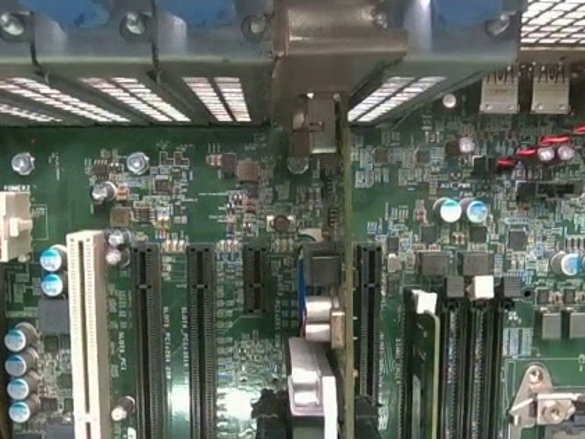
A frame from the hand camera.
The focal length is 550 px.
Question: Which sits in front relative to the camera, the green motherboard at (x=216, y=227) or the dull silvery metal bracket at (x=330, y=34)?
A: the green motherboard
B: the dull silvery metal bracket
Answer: B

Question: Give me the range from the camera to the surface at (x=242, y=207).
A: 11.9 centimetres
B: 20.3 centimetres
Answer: B

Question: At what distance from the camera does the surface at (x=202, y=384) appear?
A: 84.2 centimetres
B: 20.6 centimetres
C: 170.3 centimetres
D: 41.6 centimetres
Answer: B

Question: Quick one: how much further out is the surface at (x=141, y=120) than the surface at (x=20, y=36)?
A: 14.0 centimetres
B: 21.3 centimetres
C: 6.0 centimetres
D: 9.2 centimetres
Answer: D

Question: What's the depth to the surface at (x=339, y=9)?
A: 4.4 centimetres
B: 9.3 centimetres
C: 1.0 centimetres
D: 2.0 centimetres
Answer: B

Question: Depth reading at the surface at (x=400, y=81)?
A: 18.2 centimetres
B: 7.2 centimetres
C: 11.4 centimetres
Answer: C

